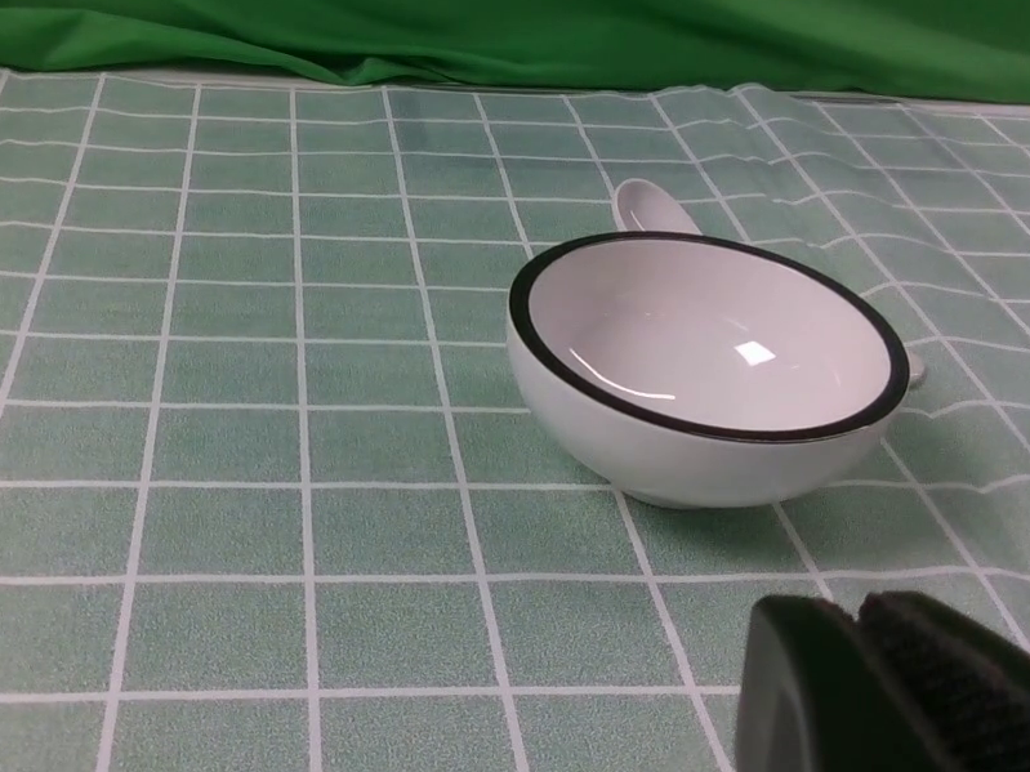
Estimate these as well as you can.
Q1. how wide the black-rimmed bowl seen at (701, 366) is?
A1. Around 11.2 centimetres.

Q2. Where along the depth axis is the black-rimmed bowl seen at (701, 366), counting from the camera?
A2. Around 37.8 centimetres.

